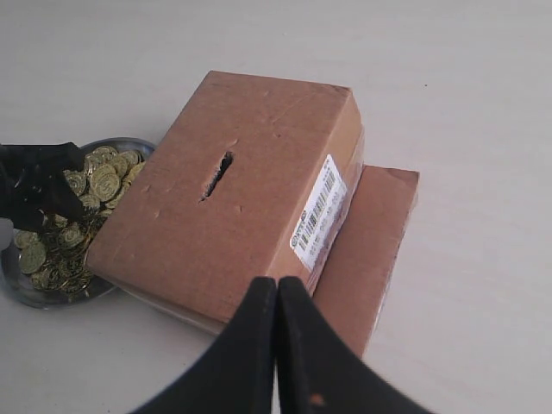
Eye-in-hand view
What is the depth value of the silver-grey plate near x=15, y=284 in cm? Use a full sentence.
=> The distance between the lens and the silver-grey plate near x=15, y=284 is 42.3 cm.
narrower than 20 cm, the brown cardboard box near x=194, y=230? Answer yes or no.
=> Yes.
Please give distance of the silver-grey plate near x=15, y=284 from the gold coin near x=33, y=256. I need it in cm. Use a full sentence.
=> distance from the silver-grey plate near x=15, y=284 to the gold coin near x=33, y=256 is roughly 3.1 cm
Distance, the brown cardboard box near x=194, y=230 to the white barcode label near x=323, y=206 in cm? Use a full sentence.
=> From the brown cardboard box near x=194, y=230 to the white barcode label near x=323, y=206 it is 9.2 cm.
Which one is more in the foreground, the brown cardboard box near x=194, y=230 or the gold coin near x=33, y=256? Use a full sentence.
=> Between the brown cardboard box near x=194, y=230 and the gold coin near x=33, y=256, the one more in the foreground is the brown cardboard box.
